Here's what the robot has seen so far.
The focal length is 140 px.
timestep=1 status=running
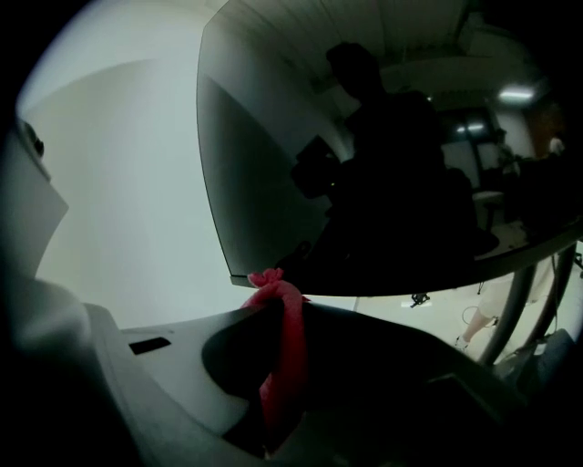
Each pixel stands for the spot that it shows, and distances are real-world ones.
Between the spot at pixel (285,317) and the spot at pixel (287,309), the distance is 0.6 centimetres.
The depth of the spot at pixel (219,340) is 4.9 centimetres.
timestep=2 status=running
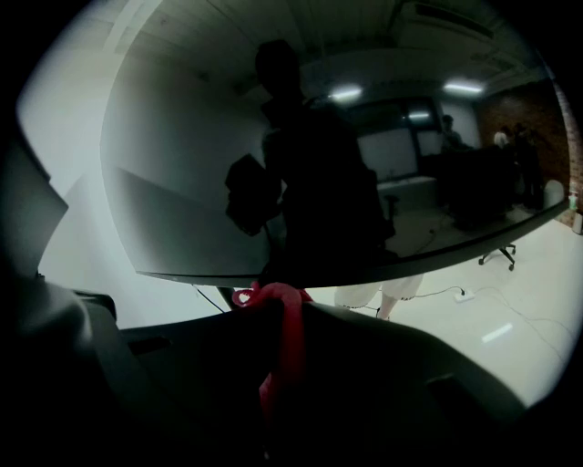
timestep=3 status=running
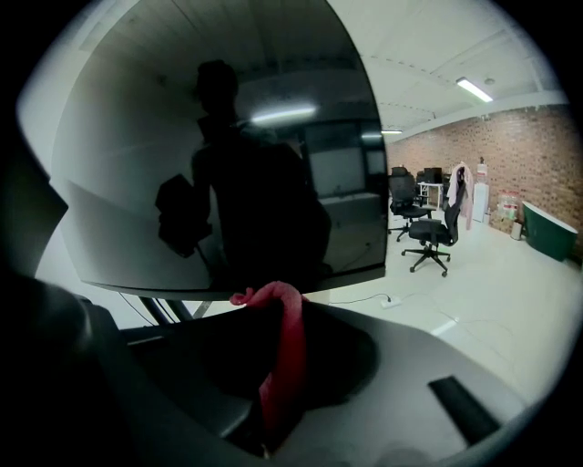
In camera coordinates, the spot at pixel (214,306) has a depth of 127.4 centimetres.
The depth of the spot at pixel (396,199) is 199.0 centimetres.
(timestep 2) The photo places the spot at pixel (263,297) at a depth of 10.9 centimetres.
